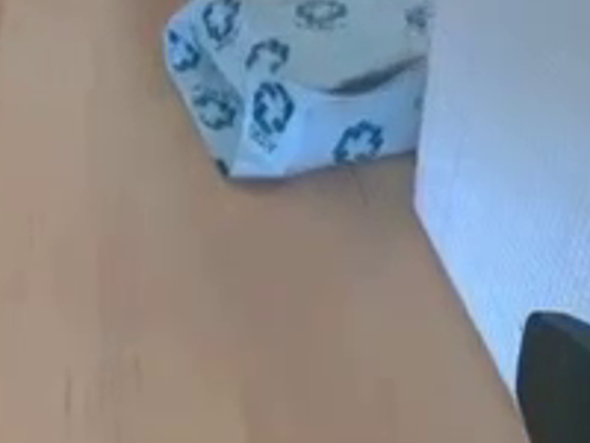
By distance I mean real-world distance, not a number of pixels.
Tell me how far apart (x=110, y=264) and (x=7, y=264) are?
4.0 cm

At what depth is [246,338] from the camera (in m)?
0.34

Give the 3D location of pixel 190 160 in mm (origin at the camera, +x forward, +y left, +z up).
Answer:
(417, 47, 27)

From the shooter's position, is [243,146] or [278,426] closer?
[278,426]

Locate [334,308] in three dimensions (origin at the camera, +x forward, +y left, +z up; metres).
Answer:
(0.359, -0.013, -0.032)

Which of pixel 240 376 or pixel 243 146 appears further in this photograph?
pixel 243 146

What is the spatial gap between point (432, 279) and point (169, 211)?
107 millimetres

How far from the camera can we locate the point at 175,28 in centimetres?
46.3

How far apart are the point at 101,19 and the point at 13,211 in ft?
0.52

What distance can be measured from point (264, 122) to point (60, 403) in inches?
5.90

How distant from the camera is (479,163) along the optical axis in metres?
0.34

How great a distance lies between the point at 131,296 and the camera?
0.35m

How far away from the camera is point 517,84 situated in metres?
0.30

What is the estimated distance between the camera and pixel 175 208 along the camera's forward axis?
1.286 feet

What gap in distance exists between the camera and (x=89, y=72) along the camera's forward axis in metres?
0.46

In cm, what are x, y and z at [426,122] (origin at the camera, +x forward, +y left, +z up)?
(37.6, -4.8, 3.8)

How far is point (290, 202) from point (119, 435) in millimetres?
136

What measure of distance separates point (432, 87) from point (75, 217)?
14.8cm

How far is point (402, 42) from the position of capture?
417 millimetres

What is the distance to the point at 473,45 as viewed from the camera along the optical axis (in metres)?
0.32
